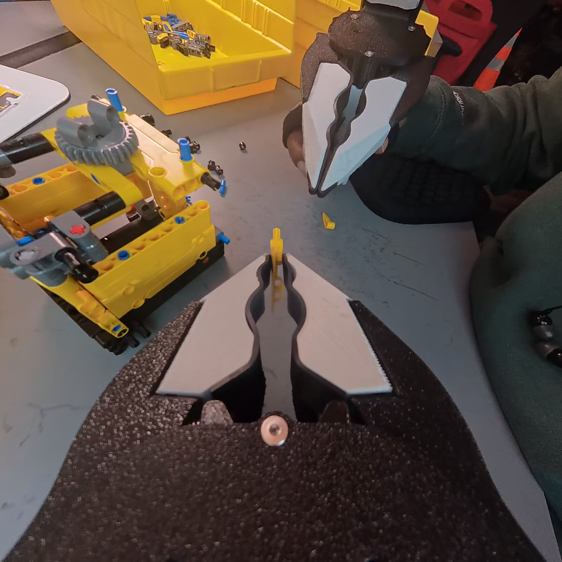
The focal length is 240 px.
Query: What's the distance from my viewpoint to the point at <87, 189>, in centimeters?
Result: The depth of the point at <87, 189> is 13.7 cm.
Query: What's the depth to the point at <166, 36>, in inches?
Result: The range from the camera to the point at <166, 36> is 14.5 in.
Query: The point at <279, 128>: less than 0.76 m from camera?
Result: Yep
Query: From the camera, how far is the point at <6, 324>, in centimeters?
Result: Relative to the camera, the point at <6, 324> sits at a depth of 14.8 cm.
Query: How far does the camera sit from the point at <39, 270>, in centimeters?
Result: The depth of the point at <39, 270> is 8.0 cm.
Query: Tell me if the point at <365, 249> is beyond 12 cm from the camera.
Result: Yep
